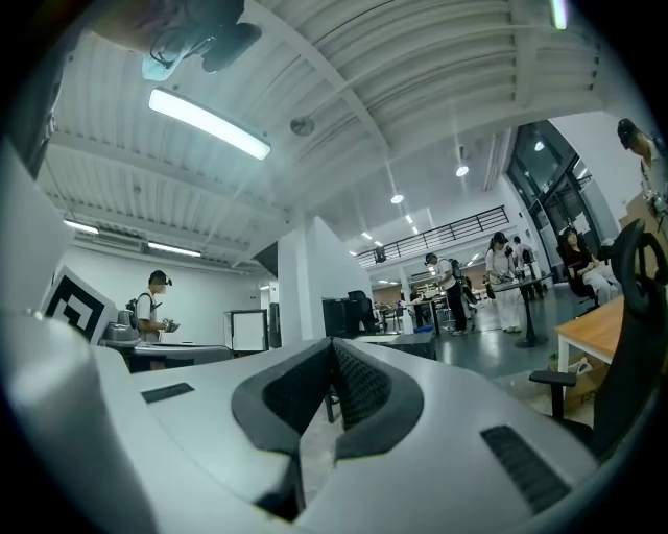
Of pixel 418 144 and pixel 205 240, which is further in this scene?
pixel 205 240

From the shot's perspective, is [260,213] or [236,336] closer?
[236,336]

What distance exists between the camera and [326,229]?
4.26m

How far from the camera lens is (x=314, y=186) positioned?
6.970ft

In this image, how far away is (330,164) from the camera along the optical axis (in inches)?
70.06

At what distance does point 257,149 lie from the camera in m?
1.14

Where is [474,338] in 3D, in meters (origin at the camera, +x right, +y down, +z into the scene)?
(2.241, 1.215, 1.891)

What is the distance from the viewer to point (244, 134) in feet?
3.22

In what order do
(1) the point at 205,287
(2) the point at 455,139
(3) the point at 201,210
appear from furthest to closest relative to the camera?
(1) the point at 205,287
(3) the point at 201,210
(2) the point at 455,139

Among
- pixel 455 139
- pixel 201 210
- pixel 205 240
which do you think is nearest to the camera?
pixel 455 139

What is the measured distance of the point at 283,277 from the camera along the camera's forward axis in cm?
273.3

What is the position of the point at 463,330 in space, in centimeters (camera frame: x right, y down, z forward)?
(242.5, 126.3, 233.7)

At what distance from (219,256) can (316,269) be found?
3.46m

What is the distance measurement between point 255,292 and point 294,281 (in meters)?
3.11

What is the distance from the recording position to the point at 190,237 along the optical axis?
2521mm

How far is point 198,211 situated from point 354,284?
13.486 ft

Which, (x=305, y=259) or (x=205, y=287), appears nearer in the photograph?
(x=305, y=259)

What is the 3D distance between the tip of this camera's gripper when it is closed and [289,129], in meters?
1.86

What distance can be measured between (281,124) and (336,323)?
2.67 m

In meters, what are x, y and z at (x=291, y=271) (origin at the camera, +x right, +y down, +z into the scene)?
(-0.749, 0.152, 2.679)

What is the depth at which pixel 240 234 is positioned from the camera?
3.04 m

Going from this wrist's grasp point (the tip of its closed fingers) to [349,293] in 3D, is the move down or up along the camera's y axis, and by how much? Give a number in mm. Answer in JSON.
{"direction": "down", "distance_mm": 455}

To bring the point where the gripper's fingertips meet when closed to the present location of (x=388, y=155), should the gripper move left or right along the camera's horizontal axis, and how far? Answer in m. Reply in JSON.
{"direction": "right", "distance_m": 0.629}

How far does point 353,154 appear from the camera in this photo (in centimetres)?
167.2

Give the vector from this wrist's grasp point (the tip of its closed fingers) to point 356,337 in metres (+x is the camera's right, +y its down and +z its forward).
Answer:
(0.226, 0.700, 1.389)

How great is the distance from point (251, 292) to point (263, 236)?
2.72m

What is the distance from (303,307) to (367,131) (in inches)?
86.61
